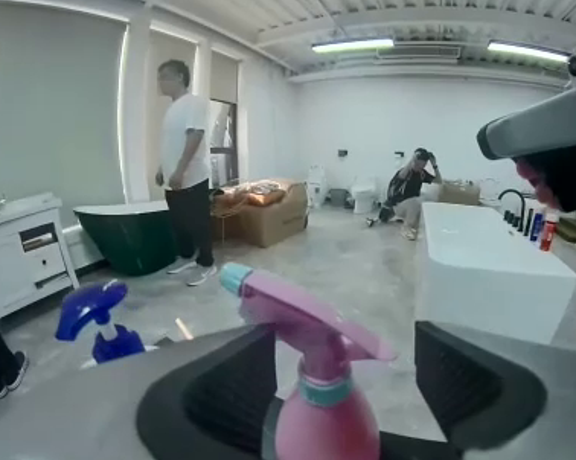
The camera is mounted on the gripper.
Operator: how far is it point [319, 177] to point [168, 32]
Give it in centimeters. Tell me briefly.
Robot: A string stretched from point [319, 177] to point [168, 32] would measure 321.1 cm.
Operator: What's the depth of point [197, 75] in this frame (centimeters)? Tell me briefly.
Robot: Point [197, 75] is at a depth of 271.0 cm.
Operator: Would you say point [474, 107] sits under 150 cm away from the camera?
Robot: No
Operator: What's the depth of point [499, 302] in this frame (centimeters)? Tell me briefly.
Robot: The range from the camera to point [499, 302] is 73.9 cm.
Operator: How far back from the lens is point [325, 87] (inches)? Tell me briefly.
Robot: In this image, the depth of point [325, 87] is roughly 155.8 in.
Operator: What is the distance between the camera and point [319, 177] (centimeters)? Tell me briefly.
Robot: Looking through the camera, point [319, 177] is about 415.8 cm away.
